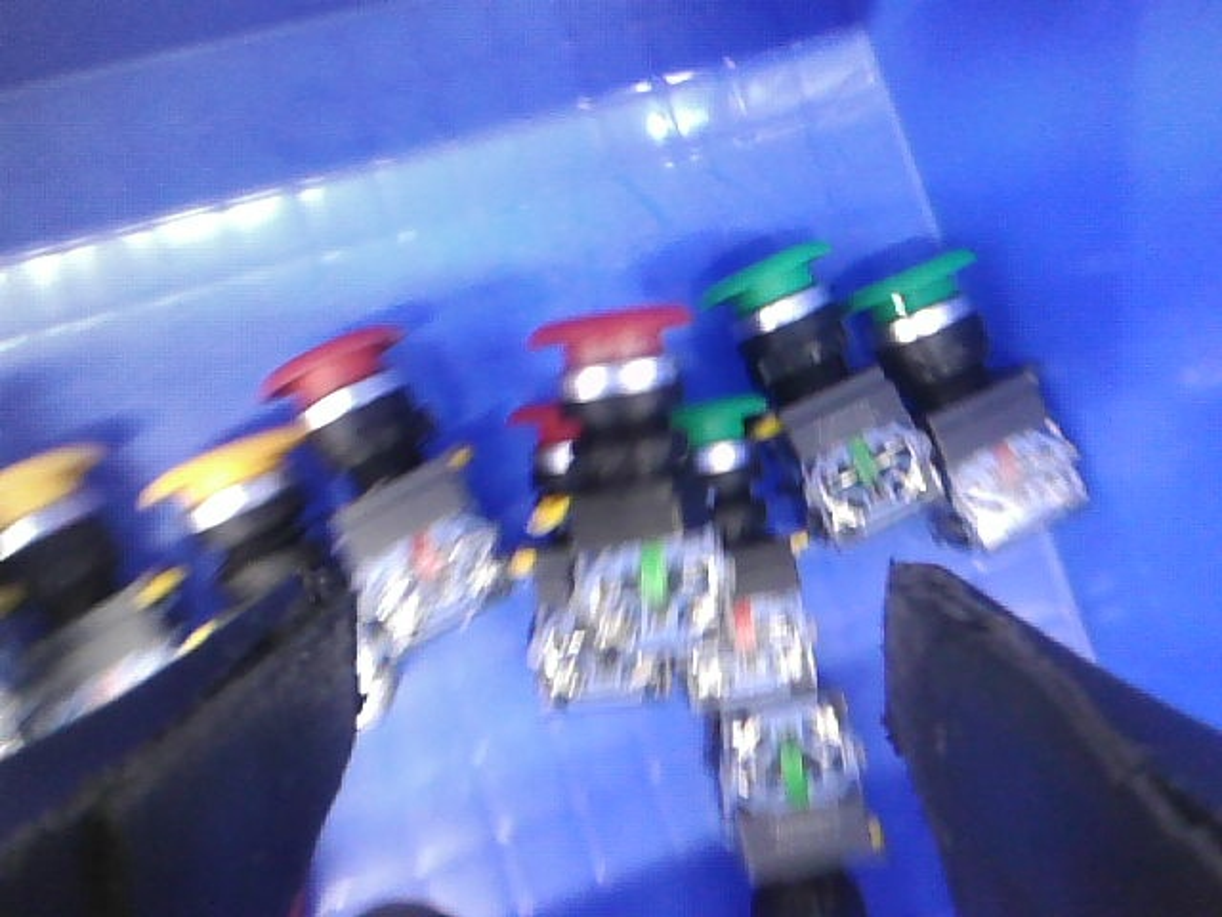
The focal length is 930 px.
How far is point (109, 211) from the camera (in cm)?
25.9
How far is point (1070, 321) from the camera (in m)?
0.25
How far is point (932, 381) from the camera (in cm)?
25.4
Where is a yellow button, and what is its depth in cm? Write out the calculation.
Position in the image: (44, 478)
Endpoints: (36, 457), (57, 501)
Size in the image = sqrt((57 - 36)^2 + (501 - 457)^2) = 49 px
Physical size ≈ 1.1 cm
Distance = focal length * physical size / size in the image = 930 * 1.1 / 49 = 20.9 cm
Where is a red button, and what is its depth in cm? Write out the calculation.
Position in the image: (337, 363)
Endpoints: (269, 398), (401, 332)
Size in the image = sqrt((401 - 269)^2 + (398 - 332)^2) = 148 px
Physical size ≈ 3.6 cm
Distance = focal length * physical size / size in the image = 930 * 3.6 / 148 = 22.6 cm
